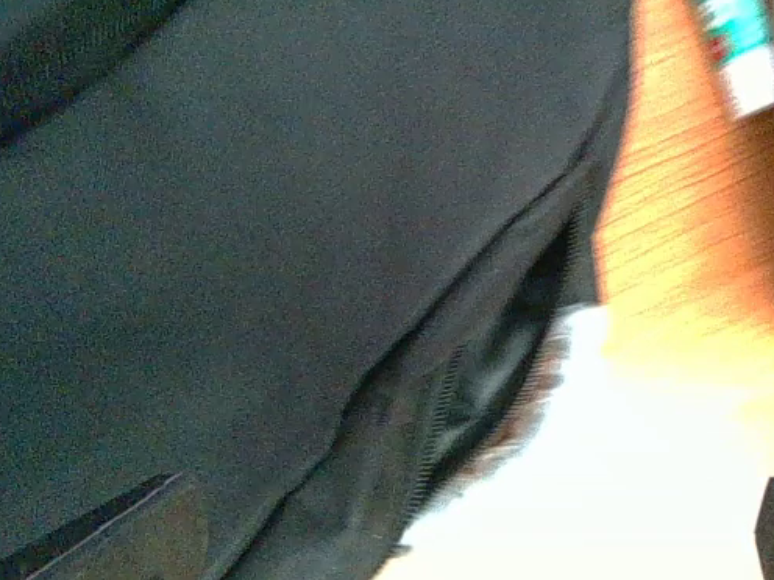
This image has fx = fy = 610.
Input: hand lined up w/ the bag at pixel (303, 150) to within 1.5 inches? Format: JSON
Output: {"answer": false}
